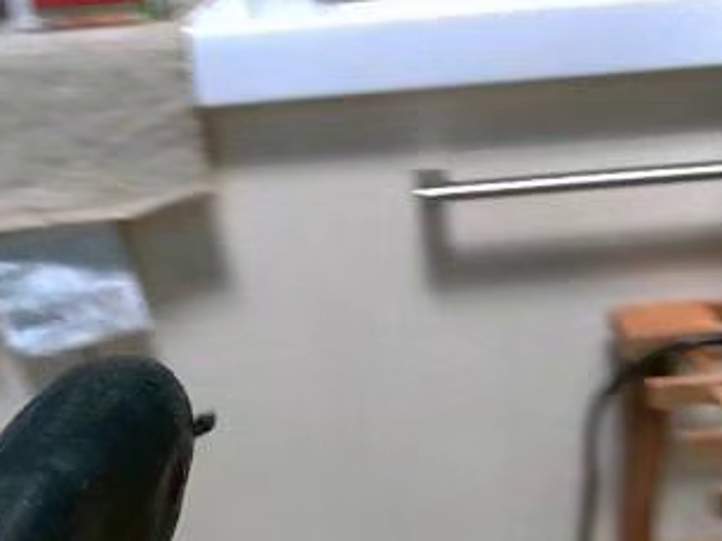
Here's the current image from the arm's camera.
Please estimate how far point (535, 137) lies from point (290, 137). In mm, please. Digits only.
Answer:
119
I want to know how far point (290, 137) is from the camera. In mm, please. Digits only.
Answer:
461
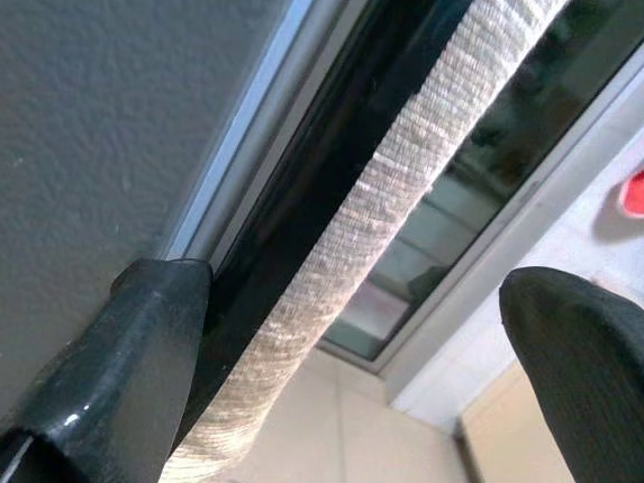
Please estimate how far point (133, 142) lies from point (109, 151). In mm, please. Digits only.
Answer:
5
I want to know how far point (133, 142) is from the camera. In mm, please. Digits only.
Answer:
85
